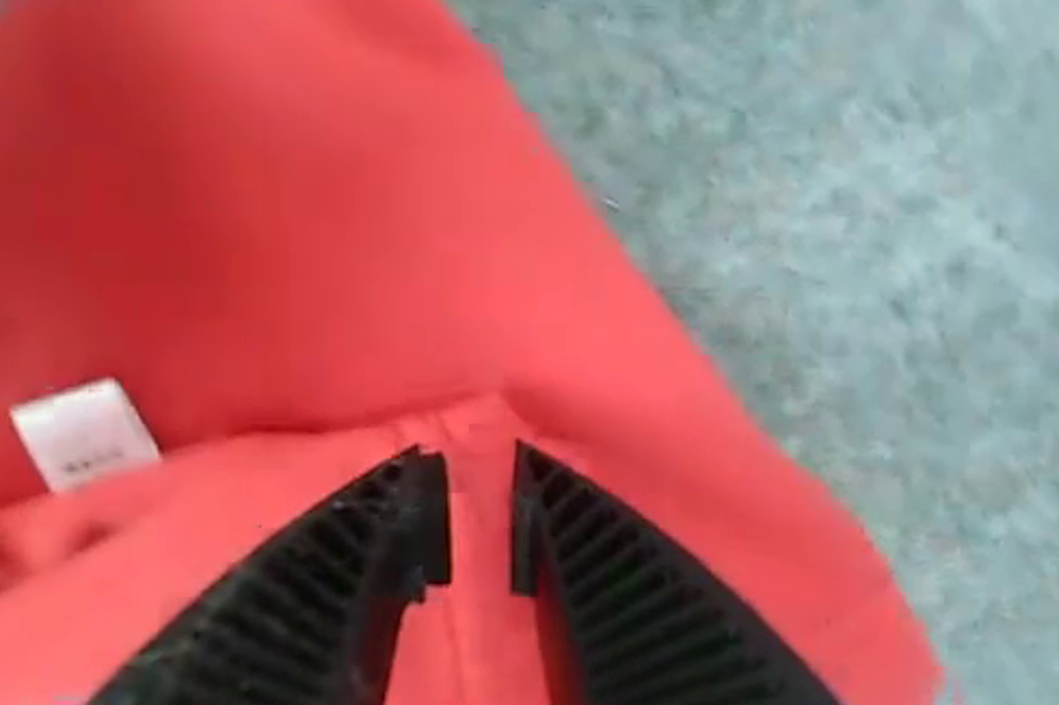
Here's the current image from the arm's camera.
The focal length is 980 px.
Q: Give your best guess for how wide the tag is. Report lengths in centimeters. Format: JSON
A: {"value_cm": 1.9}
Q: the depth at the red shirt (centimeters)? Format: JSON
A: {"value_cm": 14.8}
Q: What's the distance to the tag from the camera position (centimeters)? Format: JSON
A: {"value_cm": 15.7}
